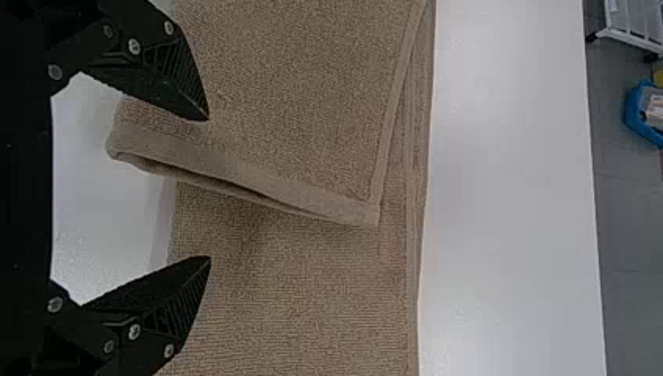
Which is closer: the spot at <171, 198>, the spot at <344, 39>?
The spot at <171, 198>.
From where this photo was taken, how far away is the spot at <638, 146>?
About 158.2 centimetres.
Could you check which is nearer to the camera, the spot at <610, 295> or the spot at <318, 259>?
The spot at <318, 259>.
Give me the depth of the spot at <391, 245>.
About 24.2 centimetres.
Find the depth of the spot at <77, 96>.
About 20.9 centimetres.
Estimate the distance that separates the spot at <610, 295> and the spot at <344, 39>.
About 167.8 centimetres.
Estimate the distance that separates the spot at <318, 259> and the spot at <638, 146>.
About 198.7 centimetres.
